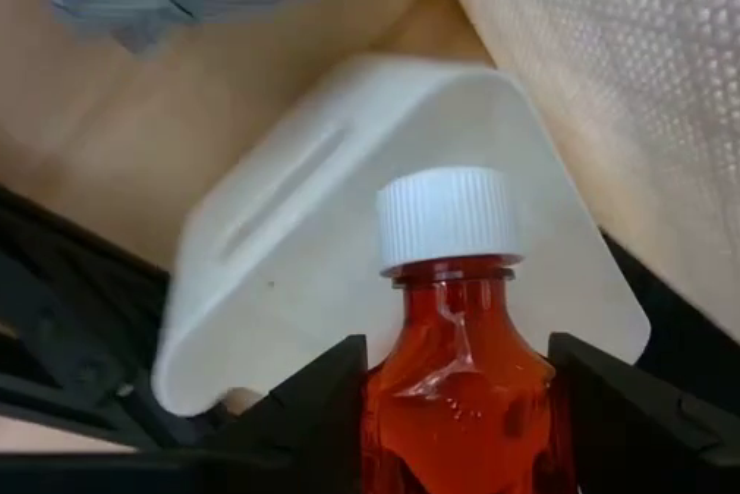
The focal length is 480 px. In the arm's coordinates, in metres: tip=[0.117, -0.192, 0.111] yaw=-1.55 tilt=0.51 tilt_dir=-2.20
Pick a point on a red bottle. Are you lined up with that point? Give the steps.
Red bottle: at (457, 396)
Where the gripper would land: (462, 351)
Offset right in the picture ≈ -0.014 m
Offset up in the picture ≈ 0.016 m (measured parallel to the ground, though from here the point appears below the landing spot)
Picture right, in the arm's axes = (cos(yaw), sin(yaw)) = (cos(-1.55), sin(-1.55)) = (0.021, -1.000)
Picture up, in the arm's axes = (-sin(yaw), cos(yaw)) = (1.000, 0.021)
Move = offset right × picture right + offset up × picture up = -0.014 × (0.021, -1.000) + 0.016 × (1.000, 0.021) = (0.016, 0.014) m
Goal = tip + move = (0.117, -0.192) + (0.016, 0.014) = (0.133, -0.178) m
Length of the move = √(0.016² + 0.014²) = 0.021 m
Lined up (within 0.02 m)? 0.021 ≥ 0.02, so no
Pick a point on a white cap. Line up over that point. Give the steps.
White cap: at (446, 217)
Where the gripper would land: (462, 351)
Offset right in the picture ≈ -0.005 m
Offset up in the picture ≈ 0.036 m
Picture right, in the arm's axes = (cos(yaw), sin(yaw)) = (cos(-1.55), sin(-1.55)) = (0.021, -1.000)
Picture up, in the arm's axes = (-sin(yaw), cos(yaw)) = (1.000, 0.021)
Move = offset right × picture right + offset up × picture up = -0.005 × (0.021, -1.000) + 0.036 × (1.000, 0.021) = (0.036, 0.006) m
Goal = tip + move = (0.117, -0.192) + (0.036, 0.006) = (0.153, -0.186) m
Length of the move = √(0.036² + 0.006²) = 0.036 m
Lined up already (within 0.02 m)? 0.036 ≥ 0.02, so no
